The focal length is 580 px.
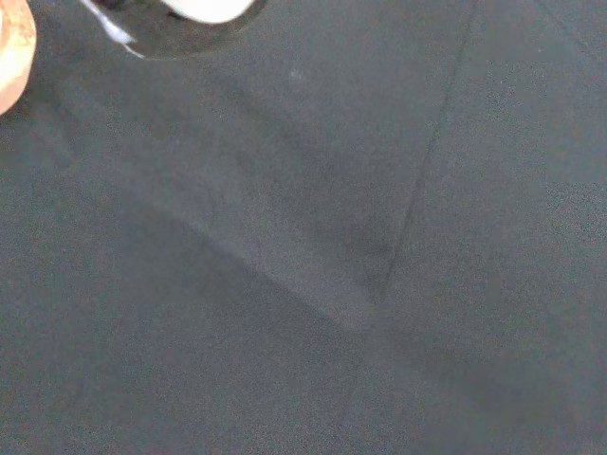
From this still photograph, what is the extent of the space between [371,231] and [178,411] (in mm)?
169

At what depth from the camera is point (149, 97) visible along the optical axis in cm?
32.7

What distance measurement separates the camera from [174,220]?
314 mm

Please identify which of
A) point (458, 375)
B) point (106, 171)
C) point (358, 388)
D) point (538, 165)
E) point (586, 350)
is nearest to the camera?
point (106, 171)

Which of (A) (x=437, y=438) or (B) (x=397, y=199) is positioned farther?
(B) (x=397, y=199)

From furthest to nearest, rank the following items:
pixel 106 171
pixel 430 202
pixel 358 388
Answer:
pixel 430 202, pixel 358 388, pixel 106 171

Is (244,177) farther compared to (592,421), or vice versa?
(592,421)

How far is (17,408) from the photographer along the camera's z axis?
25.2 cm

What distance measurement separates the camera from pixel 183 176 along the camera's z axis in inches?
12.76

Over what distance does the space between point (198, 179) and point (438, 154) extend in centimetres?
19.9

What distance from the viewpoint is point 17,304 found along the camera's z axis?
26.4 centimetres

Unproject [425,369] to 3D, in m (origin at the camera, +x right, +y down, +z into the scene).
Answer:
(0.077, 0.091, 0.374)

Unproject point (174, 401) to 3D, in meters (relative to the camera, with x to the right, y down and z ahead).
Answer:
(-0.065, 0.085, 0.287)

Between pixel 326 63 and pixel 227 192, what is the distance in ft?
0.436

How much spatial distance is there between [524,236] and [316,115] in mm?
202

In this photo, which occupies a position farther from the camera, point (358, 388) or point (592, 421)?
point (592, 421)

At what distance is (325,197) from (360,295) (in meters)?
0.066

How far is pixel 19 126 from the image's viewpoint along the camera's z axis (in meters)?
0.286

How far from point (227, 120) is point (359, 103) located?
0.109 metres

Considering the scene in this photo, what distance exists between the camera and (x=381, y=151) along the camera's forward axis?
0.410 metres

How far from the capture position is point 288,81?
1.260 feet

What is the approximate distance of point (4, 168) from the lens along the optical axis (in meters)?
0.277

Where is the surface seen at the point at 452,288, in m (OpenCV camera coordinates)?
(0.103, 0.042, 0.408)
